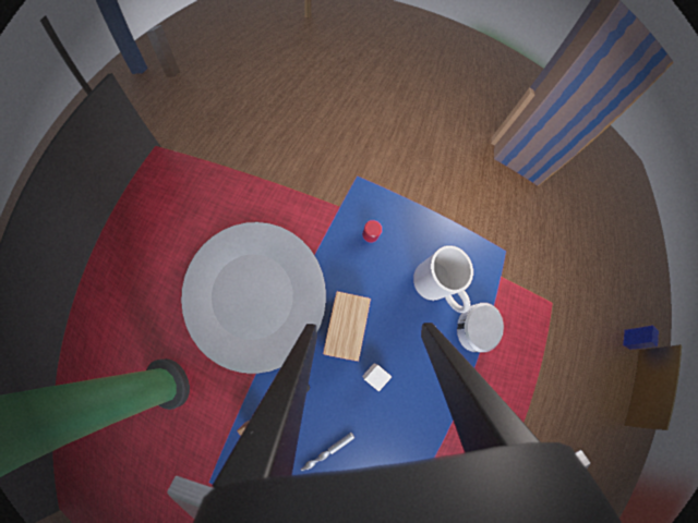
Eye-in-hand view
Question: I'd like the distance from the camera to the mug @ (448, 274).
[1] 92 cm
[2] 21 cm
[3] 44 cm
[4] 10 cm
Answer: 3

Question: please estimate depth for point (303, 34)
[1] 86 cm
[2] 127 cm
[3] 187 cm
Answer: 3

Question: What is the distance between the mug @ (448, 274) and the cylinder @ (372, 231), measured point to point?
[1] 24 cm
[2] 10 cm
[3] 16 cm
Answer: 3

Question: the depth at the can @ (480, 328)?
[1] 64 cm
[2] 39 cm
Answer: 2

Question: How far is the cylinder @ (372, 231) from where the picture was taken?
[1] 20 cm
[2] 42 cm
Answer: 2

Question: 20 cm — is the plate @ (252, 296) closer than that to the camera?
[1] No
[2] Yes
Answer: 1

